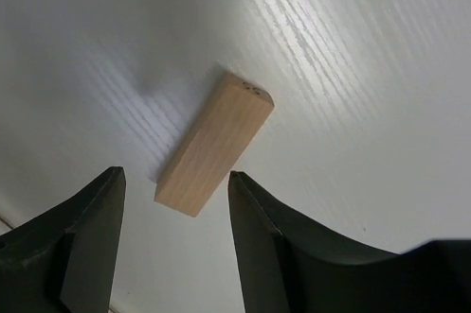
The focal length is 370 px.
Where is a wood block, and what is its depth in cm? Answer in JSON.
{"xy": [237, 110], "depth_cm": 16.7}
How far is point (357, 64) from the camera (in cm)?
16.8
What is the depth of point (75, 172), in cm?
20.1
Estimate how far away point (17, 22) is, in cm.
16.4
